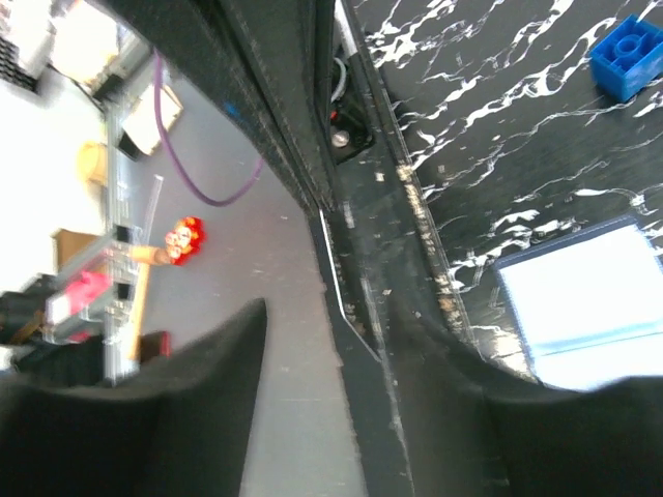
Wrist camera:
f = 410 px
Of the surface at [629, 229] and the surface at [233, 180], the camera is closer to the surface at [629, 229].
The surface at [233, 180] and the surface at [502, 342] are 41.3 cm apart.
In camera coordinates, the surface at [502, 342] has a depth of 32.7 cm.
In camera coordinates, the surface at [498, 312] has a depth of 33.3 cm.
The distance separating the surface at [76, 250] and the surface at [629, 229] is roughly 231.5 cm.
